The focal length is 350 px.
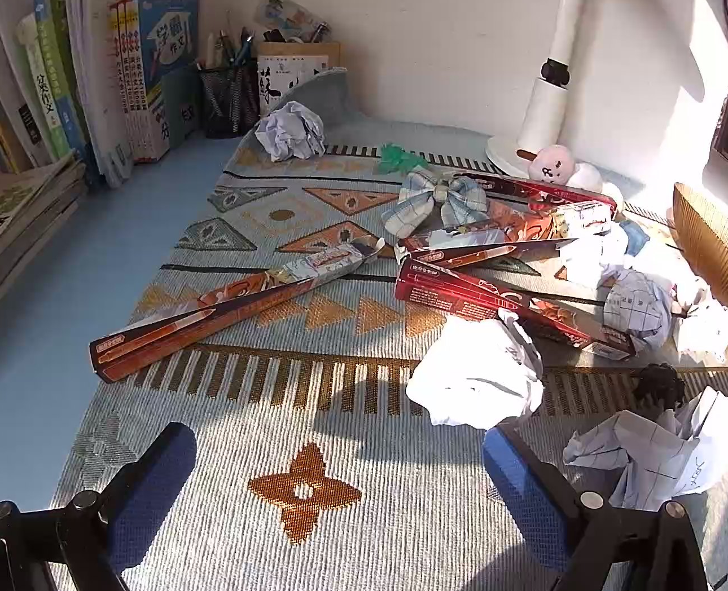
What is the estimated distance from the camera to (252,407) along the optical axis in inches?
5.64

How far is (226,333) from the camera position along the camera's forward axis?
17.0cm

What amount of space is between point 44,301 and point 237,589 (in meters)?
0.23

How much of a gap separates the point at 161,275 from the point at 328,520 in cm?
17.6

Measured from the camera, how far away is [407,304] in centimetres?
19.5

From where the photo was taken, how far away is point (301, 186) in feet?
0.93

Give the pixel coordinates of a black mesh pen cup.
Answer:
(227, 98)

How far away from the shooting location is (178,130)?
1.175 ft

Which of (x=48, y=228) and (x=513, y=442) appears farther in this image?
(x=48, y=228)

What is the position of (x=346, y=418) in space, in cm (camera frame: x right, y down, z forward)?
(-0.7, 5.3, 14.4)

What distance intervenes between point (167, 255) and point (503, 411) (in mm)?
222

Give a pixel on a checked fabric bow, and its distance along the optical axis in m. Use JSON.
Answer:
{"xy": [464, 204], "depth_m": 0.228}

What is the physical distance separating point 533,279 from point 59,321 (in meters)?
0.33

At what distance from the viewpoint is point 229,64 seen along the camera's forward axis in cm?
32.9

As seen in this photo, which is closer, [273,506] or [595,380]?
[273,506]

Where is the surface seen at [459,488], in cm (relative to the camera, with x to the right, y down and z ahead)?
(4.1, 7.9, 12.4)

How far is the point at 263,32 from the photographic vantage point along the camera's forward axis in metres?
0.31

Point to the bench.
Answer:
[31, 315]

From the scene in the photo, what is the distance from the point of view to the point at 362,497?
120 millimetres

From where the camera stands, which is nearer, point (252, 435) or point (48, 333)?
point (252, 435)
